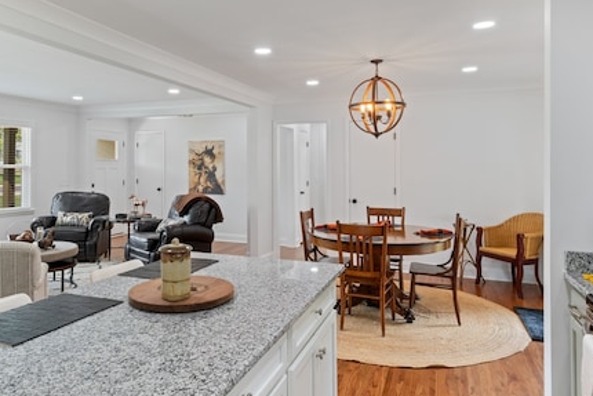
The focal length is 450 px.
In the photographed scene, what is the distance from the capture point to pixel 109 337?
1376mm

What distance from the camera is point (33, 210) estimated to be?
6977 mm

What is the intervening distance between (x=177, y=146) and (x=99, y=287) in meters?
7.04

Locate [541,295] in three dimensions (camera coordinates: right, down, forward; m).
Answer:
(2.66, 1.06, 5.19)

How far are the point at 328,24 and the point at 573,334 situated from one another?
2329 millimetres

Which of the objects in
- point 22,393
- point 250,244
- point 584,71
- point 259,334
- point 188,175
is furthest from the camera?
point 188,175

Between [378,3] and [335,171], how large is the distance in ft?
12.8

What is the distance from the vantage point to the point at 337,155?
257 inches

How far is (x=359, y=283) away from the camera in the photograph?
13.0 feet

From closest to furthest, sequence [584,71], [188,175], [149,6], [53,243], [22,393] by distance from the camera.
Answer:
[22,393]
[584,71]
[149,6]
[53,243]
[188,175]

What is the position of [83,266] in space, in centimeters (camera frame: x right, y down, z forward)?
(-304, 98, 617)

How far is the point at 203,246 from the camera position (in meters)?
5.74

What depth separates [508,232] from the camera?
18.9 feet

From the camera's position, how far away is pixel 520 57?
4.26 metres

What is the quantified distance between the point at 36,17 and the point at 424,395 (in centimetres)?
341

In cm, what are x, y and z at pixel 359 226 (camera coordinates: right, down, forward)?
(51, 23, 380)

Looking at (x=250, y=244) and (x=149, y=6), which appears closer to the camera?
(x=149, y=6)

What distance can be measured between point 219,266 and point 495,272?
4677 millimetres

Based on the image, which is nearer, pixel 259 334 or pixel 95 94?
pixel 259 334

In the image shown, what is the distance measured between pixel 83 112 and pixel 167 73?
4.65m

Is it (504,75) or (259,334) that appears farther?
(504,75)

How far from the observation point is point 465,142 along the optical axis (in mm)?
6011

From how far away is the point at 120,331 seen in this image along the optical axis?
142 cm
